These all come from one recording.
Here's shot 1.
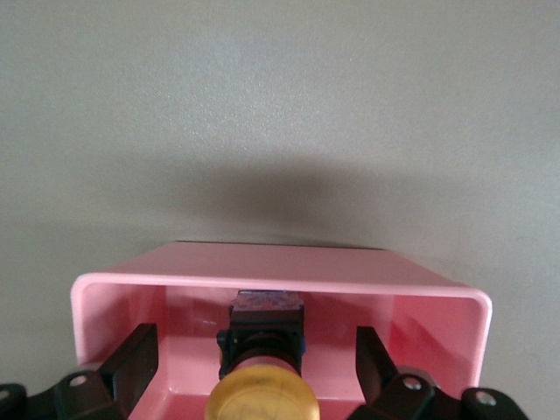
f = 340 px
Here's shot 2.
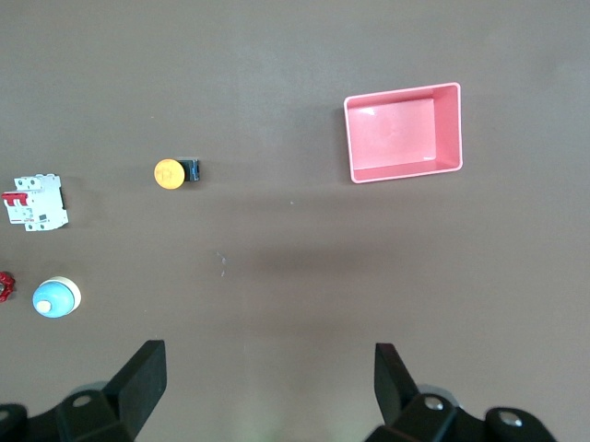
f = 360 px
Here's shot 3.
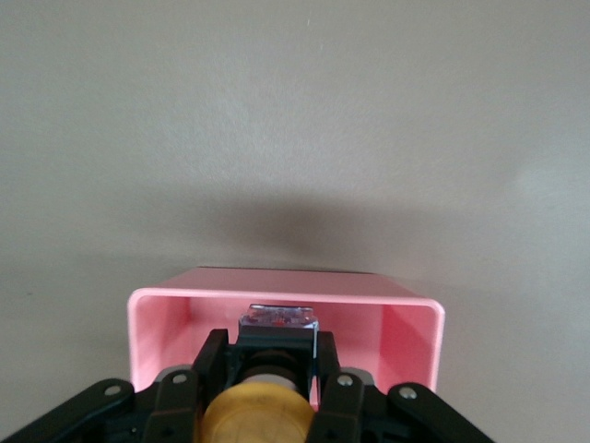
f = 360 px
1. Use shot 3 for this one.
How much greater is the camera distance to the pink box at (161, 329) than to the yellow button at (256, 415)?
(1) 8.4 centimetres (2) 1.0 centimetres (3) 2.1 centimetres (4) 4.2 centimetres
(1) 8.4 centimetres
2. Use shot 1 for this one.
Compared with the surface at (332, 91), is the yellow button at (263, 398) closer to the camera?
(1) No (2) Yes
(2) Yes
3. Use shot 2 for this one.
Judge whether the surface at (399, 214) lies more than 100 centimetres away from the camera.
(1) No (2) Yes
(1) No
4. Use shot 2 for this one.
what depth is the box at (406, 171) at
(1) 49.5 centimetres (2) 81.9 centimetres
(1) 49.5 centimetres
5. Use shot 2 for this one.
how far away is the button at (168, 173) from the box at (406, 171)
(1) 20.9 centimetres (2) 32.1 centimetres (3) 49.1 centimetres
(2) 32.1 centimetres
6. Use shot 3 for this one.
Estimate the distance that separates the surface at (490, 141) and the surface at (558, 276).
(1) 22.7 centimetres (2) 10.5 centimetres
(2) 10.5 centimetres
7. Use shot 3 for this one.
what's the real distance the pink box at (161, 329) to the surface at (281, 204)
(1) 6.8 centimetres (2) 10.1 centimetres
(2) 10.1 centimetres
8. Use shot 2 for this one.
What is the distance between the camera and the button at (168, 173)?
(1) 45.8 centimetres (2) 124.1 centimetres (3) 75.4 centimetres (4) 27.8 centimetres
(1) 45.8 centimetres
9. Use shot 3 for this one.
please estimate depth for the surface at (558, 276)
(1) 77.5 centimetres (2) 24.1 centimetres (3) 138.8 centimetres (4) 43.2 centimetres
(2) 24.1 centimetres
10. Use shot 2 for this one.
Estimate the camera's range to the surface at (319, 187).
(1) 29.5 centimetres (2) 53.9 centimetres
(2) 53.9 centimetres
